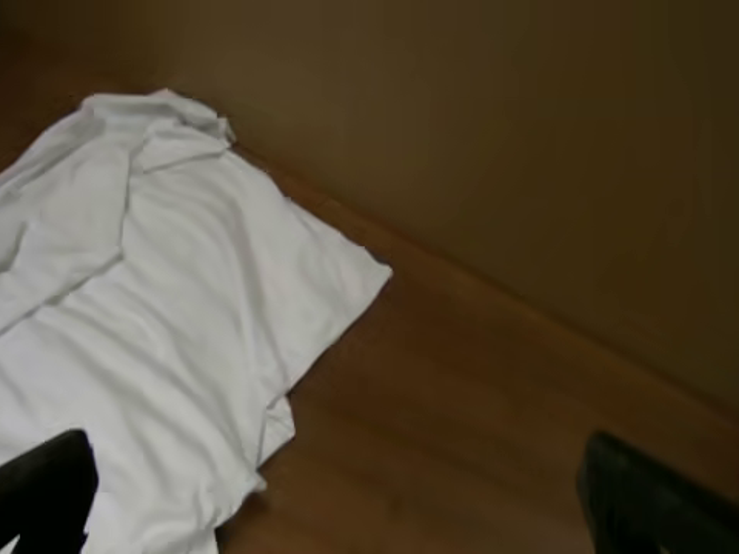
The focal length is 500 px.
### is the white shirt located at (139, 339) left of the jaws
Yes

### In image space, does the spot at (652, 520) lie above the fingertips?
No.

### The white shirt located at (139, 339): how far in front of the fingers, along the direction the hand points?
About 0.243 metres along the axis.

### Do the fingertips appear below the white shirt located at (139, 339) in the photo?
Yes.

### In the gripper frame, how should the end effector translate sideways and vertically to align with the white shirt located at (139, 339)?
You'd move 0.151 metres left and 0.133 metres down.

